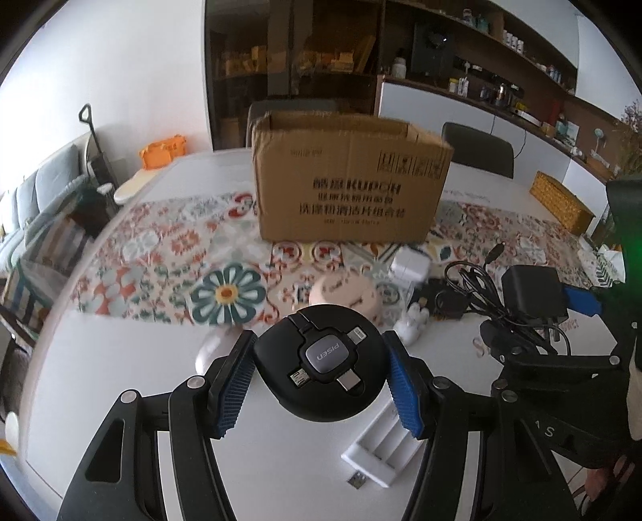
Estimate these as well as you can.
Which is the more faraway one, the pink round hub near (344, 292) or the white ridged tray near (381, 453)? The more distant is the pink round hub.
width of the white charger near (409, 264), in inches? Best guess: 1.8 in.
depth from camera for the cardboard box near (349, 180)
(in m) Around 0.269 m.
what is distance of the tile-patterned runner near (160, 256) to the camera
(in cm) I'd say 30.5 cm.
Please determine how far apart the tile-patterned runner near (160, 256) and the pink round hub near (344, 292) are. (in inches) About 10.6 in.
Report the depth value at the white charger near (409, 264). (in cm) It's about 26.9 cm away.
